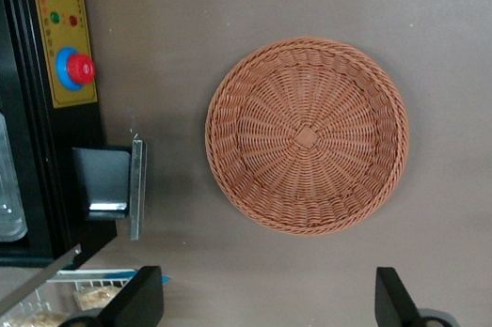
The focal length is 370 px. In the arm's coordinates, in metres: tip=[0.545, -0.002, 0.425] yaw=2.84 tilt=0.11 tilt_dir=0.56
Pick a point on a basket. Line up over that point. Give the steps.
Basket: pixel (308, 127)
Going straight down, the gripper lands at: (308, 124)
Offset right in the picture: about 0.000 m
Offset up in the picture: about -0.003 m
Picture right, in the arm's axes = (cos(yaw), sin(yaw)) = (cos(2.84), sin(2.84)) = (-0.955, 0.297)
Picture up, in the arm's axes = (-sin(yaw), cos(yaw)) = (-0.297, -0.955)
Move = offset right * picture right + offset up * picture up = 0.000 * (-0.955, 0.297) + (-0.003) * (-0.297, -0.955) = (0.001, 0.003) m
Goal = tip + move = (0.545, -0.002) + (0.001, 0.003) = (0.546, 0.001) m
Distance to move = sqrt(0.001^2 + 0.003^2) = 0.003 m
Lined up before the move (within 0.02 m)? 0.003 < 0.02, so yes
